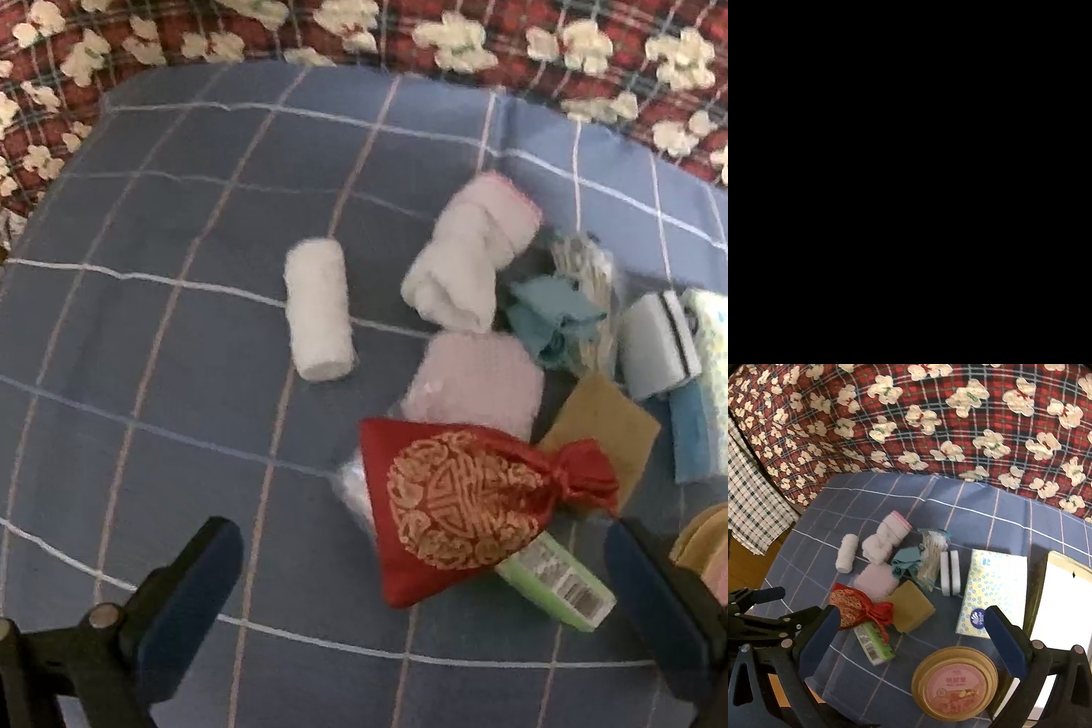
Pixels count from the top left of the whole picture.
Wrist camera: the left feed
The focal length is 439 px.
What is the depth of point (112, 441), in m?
0.213
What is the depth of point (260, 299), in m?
0.254
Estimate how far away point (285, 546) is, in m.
0.218
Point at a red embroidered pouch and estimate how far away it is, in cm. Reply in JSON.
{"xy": [471, 503], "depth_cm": 17.2}
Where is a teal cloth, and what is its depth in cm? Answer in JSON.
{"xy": [550, 320], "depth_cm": 22.8}
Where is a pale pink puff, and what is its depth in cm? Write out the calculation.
Location: (478, 384)
Opposite edges: (417, 370), (543, 391)
Span in the image = √((543 - 417)² + (391 - 370)²) = 128 px
Real span ≈ 7.1 cm
Distance from the camera = focal length · real span / span in the image = 439 · 7.1 / 128 = 24.4 cm
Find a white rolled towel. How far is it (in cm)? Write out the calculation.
Location: (320, 312)
Opposite edges: (286, 314), (348, 306)
Span in the image = √((348 - 286)² + (314 - 306)²) = 63 px
Real span ≈ 3.6 cm
Distance from the camera = focal length · real span / span in the image = 439 · 3.6 / 63 = 25.1 cm
